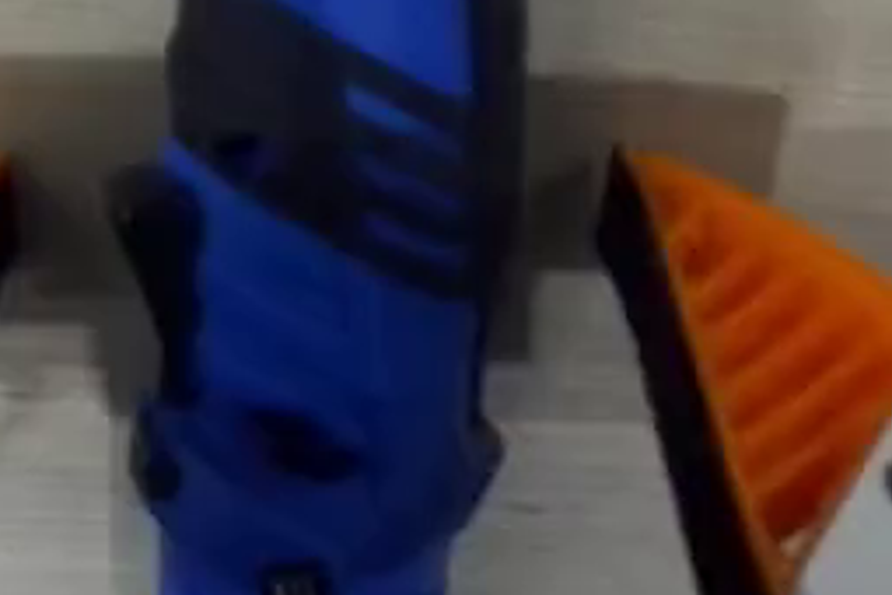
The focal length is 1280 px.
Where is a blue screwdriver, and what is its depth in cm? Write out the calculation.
Position in the image: (330, 183)
Edge pixels: (128, 258), (506, 271)
Size in pixels = sqrt((506 - 128)**2 + (271 - 258)**2) = 378 px
True size ~ 5.7 cm
Distance = focal length * true size / size in pixels = 1280 * 5.7 / 378 = 19.3 cm
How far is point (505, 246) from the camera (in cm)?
19.2
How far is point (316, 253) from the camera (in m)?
0.167
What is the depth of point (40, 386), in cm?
22.4
